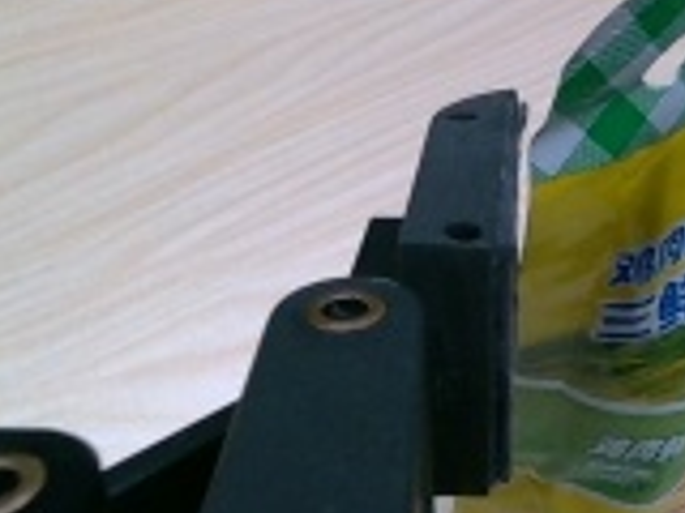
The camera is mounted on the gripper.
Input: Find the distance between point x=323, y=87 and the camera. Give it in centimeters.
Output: 37.9 centimeters from the camera.
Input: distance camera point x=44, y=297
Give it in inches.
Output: Around 12.1 inches.
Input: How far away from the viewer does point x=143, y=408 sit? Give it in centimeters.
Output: 28.5 centimeters from the camera.
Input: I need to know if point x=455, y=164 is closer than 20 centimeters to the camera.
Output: yes
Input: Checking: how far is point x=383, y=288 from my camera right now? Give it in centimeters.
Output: It's roughly 7.8 centimeters from the lens.
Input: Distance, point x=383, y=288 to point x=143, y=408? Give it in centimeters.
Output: approx 21.8 centimeters
